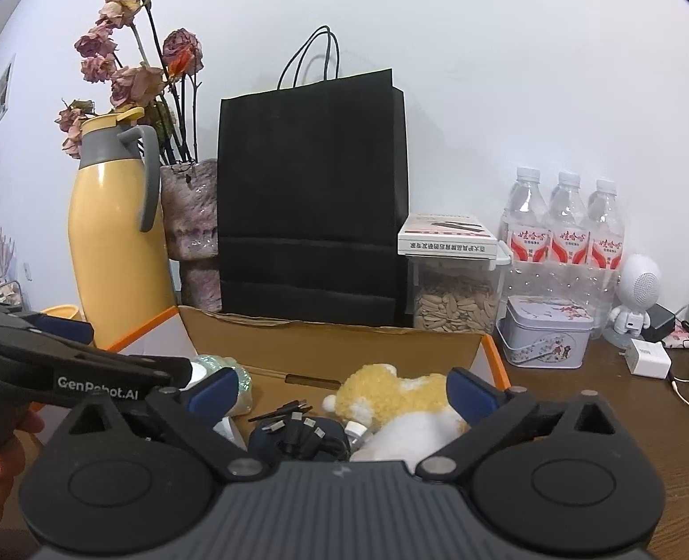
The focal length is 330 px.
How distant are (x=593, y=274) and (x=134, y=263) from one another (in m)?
0.589

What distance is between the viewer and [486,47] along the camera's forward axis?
0.357 metres

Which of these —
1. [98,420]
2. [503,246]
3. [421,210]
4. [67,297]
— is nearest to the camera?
[98,420]

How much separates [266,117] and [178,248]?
0.750ft

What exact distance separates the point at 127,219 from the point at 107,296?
0.318 feet

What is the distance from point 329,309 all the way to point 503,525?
384 millimetres

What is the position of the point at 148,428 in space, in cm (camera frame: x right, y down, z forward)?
(-5.3, 4.0, 7.2)

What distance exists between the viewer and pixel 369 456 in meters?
0.170

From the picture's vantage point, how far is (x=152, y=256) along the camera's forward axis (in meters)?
0.364

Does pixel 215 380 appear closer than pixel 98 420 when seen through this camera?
No

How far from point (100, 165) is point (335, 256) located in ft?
1.046

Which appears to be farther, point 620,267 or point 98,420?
point 620,267

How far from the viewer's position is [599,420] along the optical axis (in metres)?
0.063

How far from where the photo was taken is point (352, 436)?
220mm

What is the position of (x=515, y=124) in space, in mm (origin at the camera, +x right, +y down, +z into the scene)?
(239, -219, 382)

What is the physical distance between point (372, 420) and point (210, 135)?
0.534 meters

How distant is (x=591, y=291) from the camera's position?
365 mm

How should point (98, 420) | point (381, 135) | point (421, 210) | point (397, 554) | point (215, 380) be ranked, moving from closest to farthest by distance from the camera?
point (397, 554)
point (98, 420)
point (215, 380)
point (381, 135)
point (421, 210)

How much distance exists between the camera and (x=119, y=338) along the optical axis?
1.115 ft

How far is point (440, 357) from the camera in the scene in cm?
28.7

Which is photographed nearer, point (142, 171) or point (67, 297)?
point (142, 171)

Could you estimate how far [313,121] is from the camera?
1.198ft

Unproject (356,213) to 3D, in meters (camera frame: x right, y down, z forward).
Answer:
(0.014, -0.076, 0.373)
